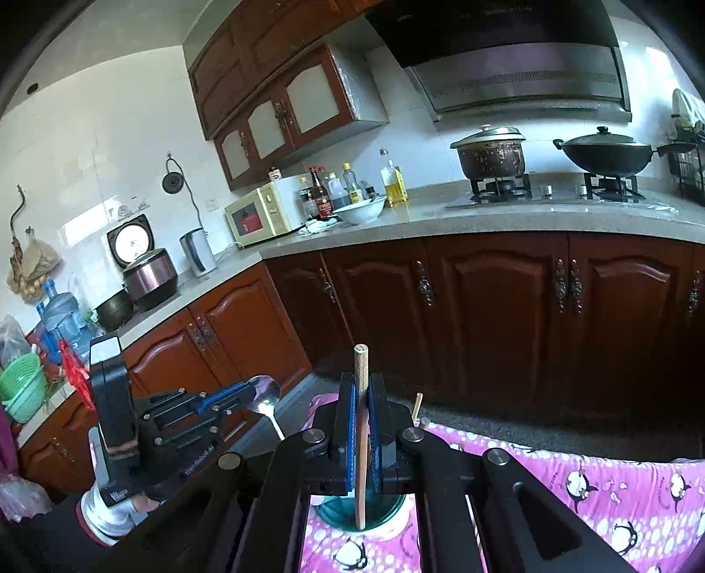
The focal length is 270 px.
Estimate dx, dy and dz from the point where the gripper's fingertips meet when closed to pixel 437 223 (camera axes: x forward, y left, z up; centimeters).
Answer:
(51.3, -20.7, 26.5)

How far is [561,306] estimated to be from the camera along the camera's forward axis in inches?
21.74

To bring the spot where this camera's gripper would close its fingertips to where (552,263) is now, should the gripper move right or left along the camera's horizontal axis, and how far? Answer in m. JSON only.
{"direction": "right", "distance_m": 0.473}

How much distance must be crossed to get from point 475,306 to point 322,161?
1.200 meters

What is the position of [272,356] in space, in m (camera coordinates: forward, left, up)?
(1.296, 0.412, -0.212)

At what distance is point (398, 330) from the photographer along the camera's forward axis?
0.957 metres

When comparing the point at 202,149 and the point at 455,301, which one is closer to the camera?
the point at 455,301

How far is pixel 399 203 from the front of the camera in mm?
1057

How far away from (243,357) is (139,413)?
1052 millimetres

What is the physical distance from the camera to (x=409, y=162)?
1.117 meters

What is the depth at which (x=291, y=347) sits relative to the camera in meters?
1.383

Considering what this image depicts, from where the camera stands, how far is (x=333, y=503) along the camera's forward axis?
11.35 inches

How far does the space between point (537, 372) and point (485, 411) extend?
0.967 ft

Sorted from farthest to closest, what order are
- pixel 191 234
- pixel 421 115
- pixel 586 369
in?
pixel 191 234, pixel 421 115, pixel 586 369

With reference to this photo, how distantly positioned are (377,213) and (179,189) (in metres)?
1.273

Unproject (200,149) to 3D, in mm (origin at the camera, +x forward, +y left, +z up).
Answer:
(1317, 1003, 1063)

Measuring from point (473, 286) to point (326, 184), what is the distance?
0.843 metres

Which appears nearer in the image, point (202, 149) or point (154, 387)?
point (154, 387)

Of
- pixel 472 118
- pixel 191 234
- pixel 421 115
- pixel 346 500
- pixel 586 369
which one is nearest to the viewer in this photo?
pixel 346 500

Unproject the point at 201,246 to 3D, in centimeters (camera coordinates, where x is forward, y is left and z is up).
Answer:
(112.8, 73.9, 32.3)

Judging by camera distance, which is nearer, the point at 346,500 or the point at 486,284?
the point at 346,500

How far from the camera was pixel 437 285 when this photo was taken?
0.763 meters

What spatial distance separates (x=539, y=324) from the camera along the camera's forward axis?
617 mm

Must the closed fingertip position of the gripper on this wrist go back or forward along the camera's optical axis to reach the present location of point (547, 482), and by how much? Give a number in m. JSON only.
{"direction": "forward", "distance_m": 0.110}

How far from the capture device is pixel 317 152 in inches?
53.79

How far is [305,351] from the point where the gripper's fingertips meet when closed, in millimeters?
1351

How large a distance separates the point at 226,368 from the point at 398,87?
1505 mm
